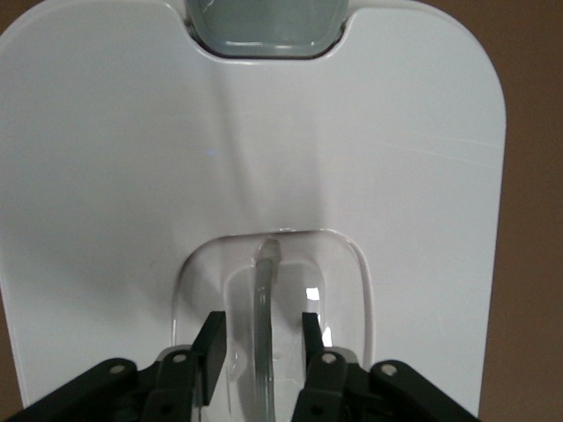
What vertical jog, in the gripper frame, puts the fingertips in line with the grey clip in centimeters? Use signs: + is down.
-17.1
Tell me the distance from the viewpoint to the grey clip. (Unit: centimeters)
20.4
